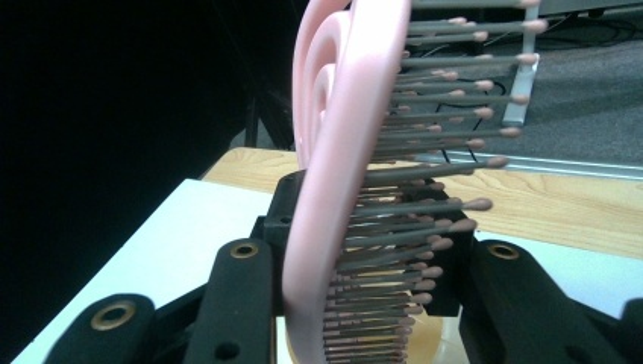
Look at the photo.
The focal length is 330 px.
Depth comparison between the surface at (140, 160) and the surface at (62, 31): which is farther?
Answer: the surface at (140, 160)
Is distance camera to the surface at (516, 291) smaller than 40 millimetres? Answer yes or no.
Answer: no
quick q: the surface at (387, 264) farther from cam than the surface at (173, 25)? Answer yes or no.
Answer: no
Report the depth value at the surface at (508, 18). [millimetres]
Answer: roughly 1359 millimetres
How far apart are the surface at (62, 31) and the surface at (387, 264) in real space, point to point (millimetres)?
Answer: roughly 1137 millimetres
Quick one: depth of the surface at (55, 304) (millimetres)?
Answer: roughly 959 millimetres
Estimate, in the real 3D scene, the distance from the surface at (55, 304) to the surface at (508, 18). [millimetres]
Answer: roughly 1914 millimetres
